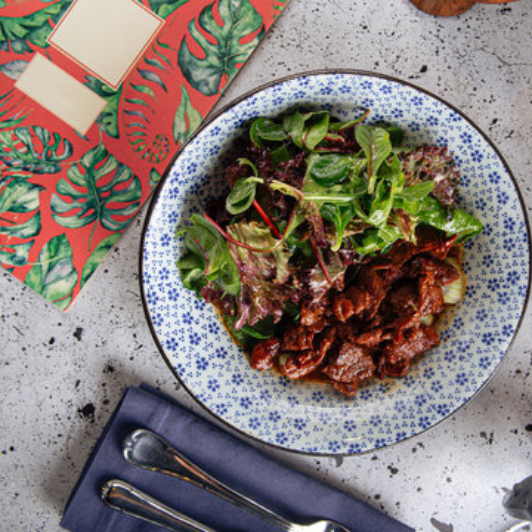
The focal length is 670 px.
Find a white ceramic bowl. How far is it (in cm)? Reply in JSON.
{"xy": [309, 399], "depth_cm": 46.2}
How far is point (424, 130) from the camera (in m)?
0.445
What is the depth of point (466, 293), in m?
0.468
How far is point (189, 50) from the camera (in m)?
0.492
